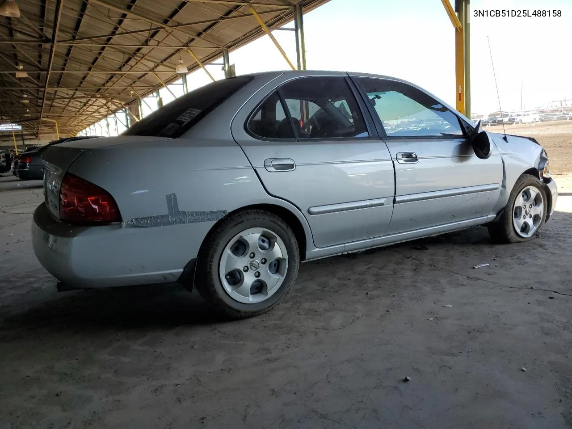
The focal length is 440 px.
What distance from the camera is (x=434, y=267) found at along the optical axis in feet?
11.7

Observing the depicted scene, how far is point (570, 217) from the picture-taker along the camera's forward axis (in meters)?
4.96

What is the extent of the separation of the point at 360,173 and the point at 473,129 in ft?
4.36

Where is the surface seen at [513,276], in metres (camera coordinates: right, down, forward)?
(1.66, 0.45, 3.23)

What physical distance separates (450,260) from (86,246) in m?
2.82

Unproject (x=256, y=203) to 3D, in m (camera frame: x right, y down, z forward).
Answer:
(-0.17, -0.07, 2.58)

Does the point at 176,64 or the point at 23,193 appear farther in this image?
the point at 176,64

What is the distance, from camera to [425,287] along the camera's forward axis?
3.12m

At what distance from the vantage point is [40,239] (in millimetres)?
2471

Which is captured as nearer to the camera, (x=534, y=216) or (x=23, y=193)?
(x=534, y=216)

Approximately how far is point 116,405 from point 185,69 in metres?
14.7

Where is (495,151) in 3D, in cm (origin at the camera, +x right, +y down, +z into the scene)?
(177, -53, 375)

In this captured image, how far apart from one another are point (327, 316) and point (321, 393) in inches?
33.2

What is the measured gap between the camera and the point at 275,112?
110 inches

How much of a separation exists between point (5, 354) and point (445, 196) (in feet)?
10.1

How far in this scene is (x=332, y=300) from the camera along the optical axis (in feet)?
9.80

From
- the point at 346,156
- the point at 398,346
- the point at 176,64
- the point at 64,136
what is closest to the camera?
the point at 398,346

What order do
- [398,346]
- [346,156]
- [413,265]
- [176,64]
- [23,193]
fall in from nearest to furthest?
1. [398,346]
2. [346,156]
3. [413,265]
4. [23,193]
5. [176,64]

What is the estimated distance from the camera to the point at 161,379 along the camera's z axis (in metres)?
2.08

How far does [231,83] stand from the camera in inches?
117

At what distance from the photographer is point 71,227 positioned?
2289 mm

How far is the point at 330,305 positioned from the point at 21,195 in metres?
11.1
